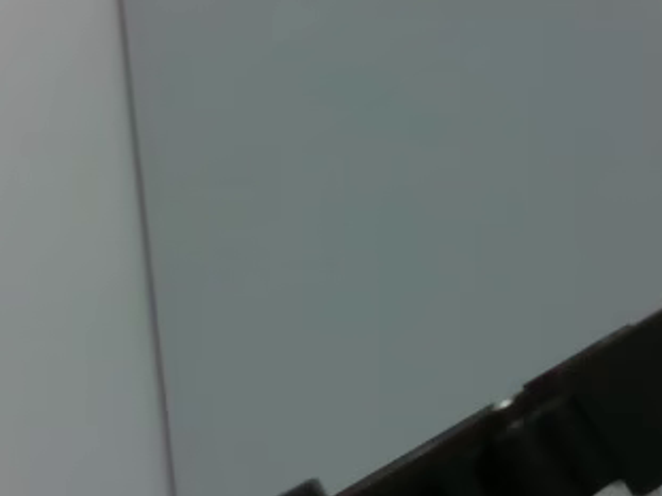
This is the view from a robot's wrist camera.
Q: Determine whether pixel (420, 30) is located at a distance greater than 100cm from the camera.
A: No.
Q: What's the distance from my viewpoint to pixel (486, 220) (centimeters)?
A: 58.7cm.
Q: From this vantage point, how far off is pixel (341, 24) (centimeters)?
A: 67.6cm.
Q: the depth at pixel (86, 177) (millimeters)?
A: 817mm.
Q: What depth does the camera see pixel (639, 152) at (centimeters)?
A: 52.3cm.
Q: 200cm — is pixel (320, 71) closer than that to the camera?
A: Yes.
